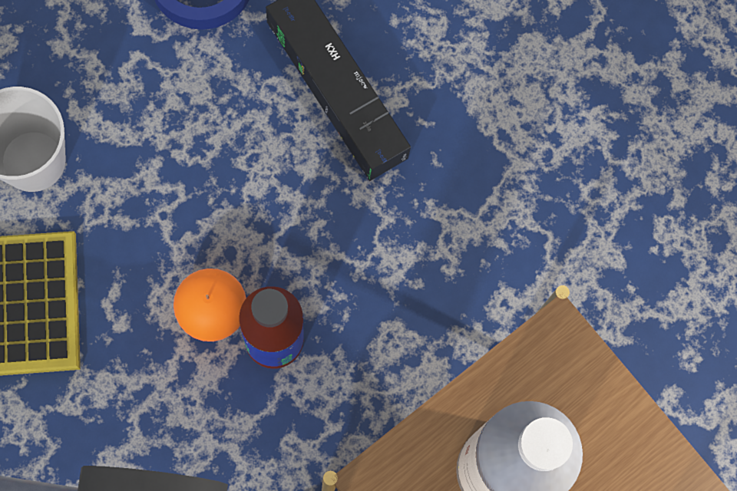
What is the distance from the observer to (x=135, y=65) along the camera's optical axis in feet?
4.452

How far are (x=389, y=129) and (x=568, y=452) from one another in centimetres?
56.3

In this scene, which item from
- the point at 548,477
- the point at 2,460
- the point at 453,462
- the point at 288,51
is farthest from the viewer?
the point at 288,51

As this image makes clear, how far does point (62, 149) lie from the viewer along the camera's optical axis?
1262 mm

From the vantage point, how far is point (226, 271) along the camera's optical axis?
1273 mm

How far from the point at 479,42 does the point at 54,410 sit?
0.543 metres

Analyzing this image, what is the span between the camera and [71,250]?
1296 mm

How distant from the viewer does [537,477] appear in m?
0.831

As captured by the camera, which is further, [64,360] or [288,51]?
[288,51]

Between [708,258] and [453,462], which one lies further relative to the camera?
[708,258]

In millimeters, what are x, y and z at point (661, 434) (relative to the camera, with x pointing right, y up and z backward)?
(213, -138, -1009)

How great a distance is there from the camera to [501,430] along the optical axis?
85.0cm

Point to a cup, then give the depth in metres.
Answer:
[30,140], 1.330 metres

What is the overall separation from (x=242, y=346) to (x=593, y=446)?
407 millimetres

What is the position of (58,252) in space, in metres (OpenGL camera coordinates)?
(-0.289, -0.007, -1.292)

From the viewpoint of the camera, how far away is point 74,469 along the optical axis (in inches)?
49.69

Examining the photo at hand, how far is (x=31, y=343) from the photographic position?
127.1 cm

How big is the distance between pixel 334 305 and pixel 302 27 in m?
0.269
